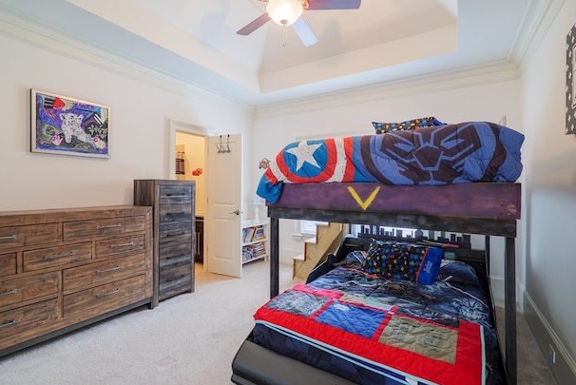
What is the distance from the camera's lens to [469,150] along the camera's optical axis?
1.43 m

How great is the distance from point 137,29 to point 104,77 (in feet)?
2.24

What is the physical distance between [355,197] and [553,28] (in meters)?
2.16

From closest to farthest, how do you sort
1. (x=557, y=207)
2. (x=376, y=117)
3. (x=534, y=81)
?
(x=557, y=207) → (x=534, y=81) → (x=376, y=117)

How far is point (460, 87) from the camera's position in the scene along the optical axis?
3.62 metres

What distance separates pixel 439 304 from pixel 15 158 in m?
3.65

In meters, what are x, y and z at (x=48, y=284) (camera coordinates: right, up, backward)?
(-1.96, -0.75, -2.38)

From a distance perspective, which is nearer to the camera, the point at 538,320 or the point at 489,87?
the point at 538,320

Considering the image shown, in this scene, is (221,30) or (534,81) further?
(221,30)

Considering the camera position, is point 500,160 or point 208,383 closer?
point 500,160

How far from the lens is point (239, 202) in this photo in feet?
13.5

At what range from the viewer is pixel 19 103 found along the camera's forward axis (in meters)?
2.54

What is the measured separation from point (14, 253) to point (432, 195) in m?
2.96

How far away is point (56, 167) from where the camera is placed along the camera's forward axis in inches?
109

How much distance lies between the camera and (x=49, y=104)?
8.80ft

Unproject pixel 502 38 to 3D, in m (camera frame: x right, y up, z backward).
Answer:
(2.14, 1.54, -2.89)

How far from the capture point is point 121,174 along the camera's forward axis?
3.30m

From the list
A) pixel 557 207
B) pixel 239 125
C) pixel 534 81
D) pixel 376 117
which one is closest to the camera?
pixel 557 207

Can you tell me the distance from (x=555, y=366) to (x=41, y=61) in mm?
4818

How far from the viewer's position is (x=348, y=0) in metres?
2.38

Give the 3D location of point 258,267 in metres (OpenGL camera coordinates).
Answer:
(-0.48, -1.19, -4.63)

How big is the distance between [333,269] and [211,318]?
1297mm

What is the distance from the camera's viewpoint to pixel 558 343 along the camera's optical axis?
203 centimetres
